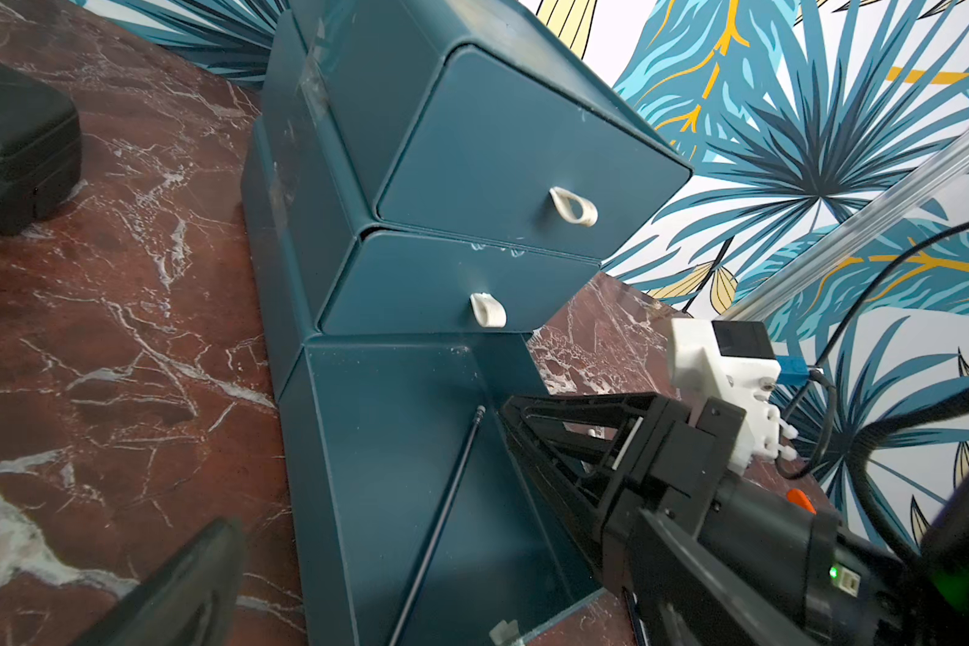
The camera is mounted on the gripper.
Prompt: How much more must the gripper move forward for its fingers to be level with the dark pencil at (x=447, y=507)? Report lengths in m. A rough figure will do. Leave out the unit.
Response: 0.12

